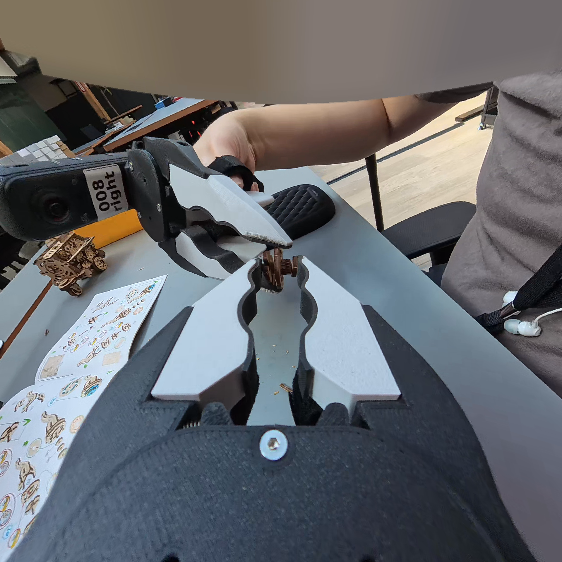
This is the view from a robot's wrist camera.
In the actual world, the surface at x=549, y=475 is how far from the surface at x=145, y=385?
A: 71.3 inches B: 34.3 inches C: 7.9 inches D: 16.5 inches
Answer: C: 7.9 inches
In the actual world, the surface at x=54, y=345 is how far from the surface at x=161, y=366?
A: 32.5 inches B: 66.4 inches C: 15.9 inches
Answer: C: 15.9 inches
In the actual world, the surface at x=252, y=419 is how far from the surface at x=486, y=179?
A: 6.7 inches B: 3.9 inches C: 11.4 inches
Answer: C: 11.4 inches
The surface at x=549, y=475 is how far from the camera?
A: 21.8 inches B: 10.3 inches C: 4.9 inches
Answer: C: 4.9 inches
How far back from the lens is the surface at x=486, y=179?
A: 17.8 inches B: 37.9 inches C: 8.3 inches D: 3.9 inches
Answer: C: 8.3 inches
